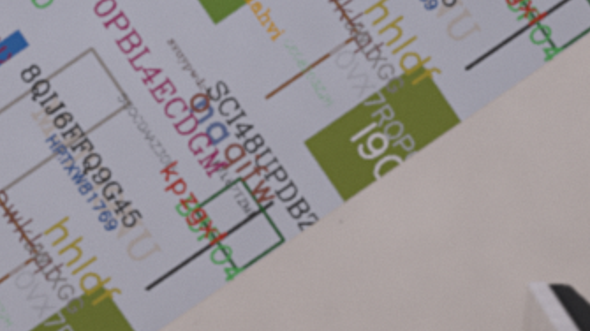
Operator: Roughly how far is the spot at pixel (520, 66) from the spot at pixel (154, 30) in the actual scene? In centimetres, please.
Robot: 12.7 cm
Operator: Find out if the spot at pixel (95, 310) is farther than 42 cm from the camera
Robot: nope
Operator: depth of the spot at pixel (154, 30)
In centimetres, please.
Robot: 27.3 cm
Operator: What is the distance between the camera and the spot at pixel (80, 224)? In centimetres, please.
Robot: 27.7 cm
